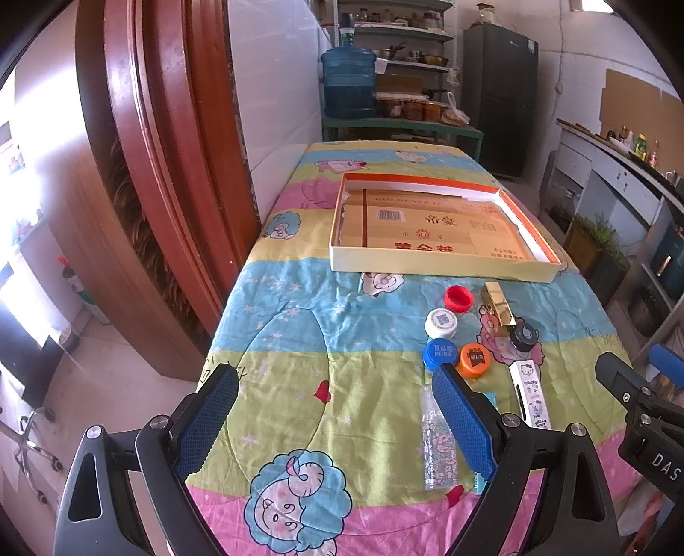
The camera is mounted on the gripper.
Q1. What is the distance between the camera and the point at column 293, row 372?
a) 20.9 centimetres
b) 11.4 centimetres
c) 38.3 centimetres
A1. a) 20.9 centimetres

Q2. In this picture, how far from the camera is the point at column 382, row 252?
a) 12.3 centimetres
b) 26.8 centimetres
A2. b) 26.8 centimetres

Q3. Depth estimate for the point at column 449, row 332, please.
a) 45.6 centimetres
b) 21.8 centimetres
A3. b) 21.8 centimetres

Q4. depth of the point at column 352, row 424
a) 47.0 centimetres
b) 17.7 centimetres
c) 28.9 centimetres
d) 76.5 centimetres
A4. b) 17.7 centimetres

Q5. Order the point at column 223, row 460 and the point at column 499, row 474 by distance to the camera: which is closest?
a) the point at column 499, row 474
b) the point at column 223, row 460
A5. a) the point at column 499, row 474

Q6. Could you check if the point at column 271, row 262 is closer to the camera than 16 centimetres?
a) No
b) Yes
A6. a) No

